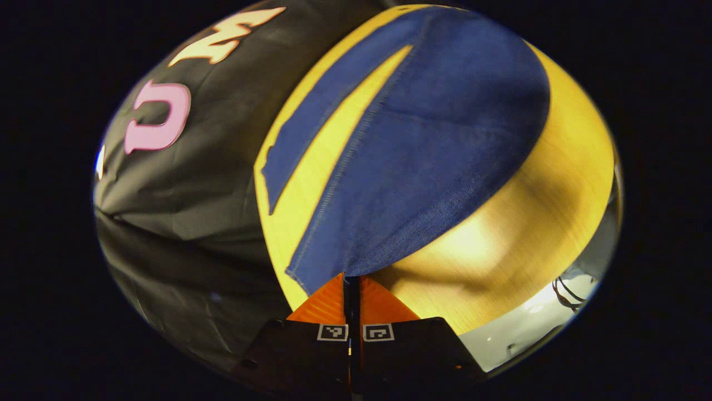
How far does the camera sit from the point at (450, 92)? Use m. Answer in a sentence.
The camera is separated from the point at (450, 92) by 0.118 meters.
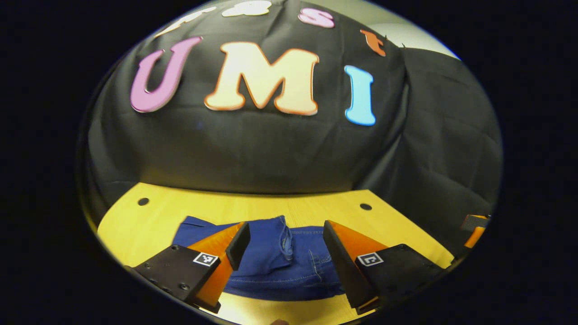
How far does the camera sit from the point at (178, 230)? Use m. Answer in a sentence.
The camera is separated from the point at (178, 230) by 0.244 meters.
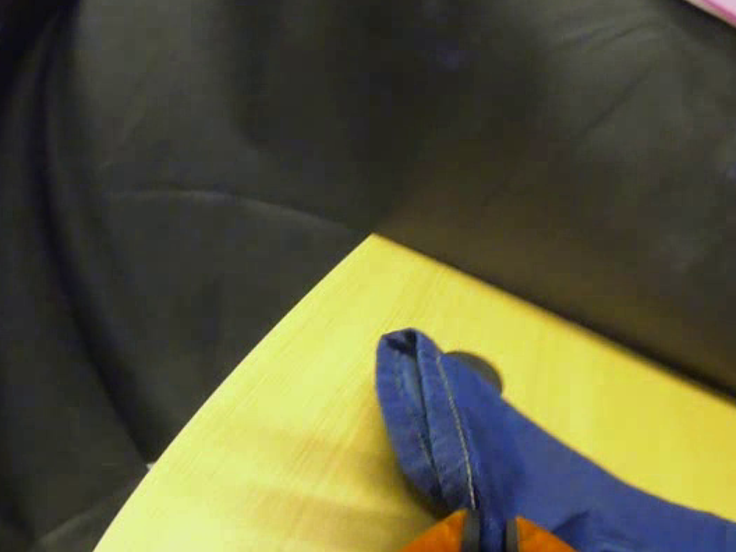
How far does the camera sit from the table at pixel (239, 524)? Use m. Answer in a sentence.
The camera is separated from the table at pixel (239, 524) by 0.178 meters.
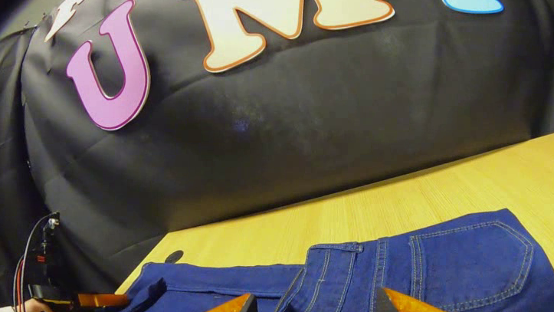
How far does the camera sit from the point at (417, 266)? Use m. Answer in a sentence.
The camera is separated from the point at (417, 266) by 0.176 meters.
